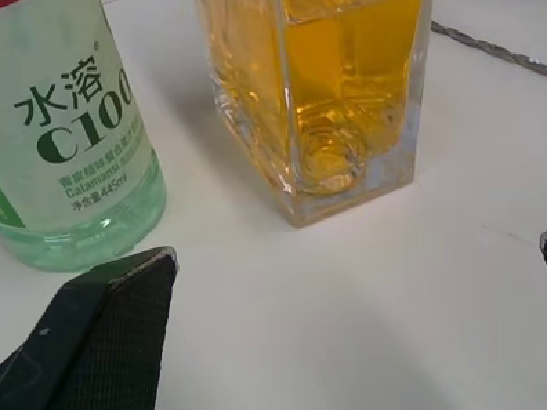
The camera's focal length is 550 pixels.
Question: What's the depth of point x=293, y=90 in this frame?
[A] 8.4 cm
[B] 4.3 cm
[C] 16.6 cm
Answer: C

Question: If I'm looking through this camera, how far away is point x=130, y=240?
[A] 19.9 cm
[B] 34.4 cm
Answer: A

Question: In this picture, how far from the camera is point x=133, y=210?
[A] 34.2 cm
[B] 61.1 cm
[C] 19.1 cm
[D] 109.3 cm
Answer: C

Question: I'm checking: point x=423, y=26 further than 40 cm from the camera?
[A] Yes
[B] No
Answer: B

